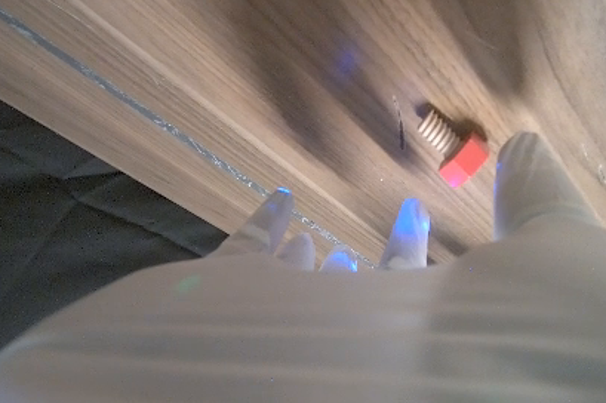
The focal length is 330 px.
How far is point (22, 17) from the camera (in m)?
0.230
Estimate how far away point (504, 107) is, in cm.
14.4
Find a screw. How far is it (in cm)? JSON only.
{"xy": [465, 151], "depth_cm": 15.7}
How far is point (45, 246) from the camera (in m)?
0.436
